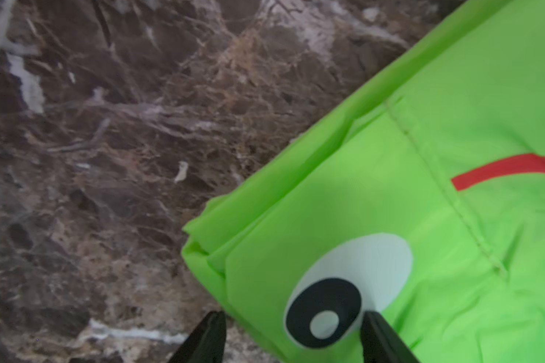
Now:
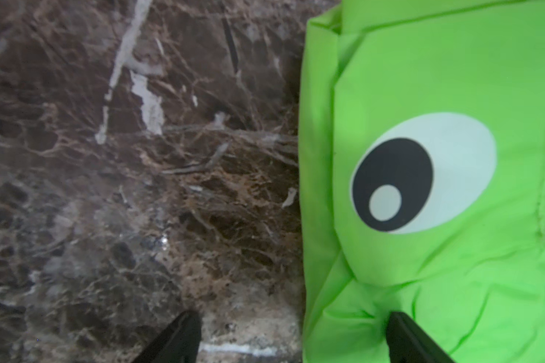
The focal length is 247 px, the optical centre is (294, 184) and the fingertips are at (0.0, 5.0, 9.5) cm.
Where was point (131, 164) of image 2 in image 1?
[17, 144]
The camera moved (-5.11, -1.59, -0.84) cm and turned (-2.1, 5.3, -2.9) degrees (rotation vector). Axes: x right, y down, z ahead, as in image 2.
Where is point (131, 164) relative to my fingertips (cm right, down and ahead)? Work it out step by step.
In image 1: (17, 144)
Lens distortion: small
With the camera's turn undone = (17, 144) rotated by (2.1, -5.3, 2.9) degrees = (-40, 113)
Shift in x = -40 - 131 = -171 px
Pixels from centre = -40 - 294 = -334 px
Depth = (focal length · move right - pixels from centre · move ahead) / shift = (247 · (-5.11) - (-334) · (-0.84)) / (-171) = (-1262.17 - 280.56) / (-171) = -1542.73 / (-171) = 9.0 cm
Right of the camera = (x - centre x) · depth / focal length = (131 - 294) · 9.0 / 247 = -5.9 cm
Down from the camera = (y - centre y) · depth / focal length = (164 - 184) · 9.0 / 247 = -0.7 cm
Offset = (right, down, depth) - fingertips = (-5.9, -0.7, 9.0) - (0.0, 5.0, 9.5) = (-5.9, -5.7, -0.5) cm
Between the fingers? no
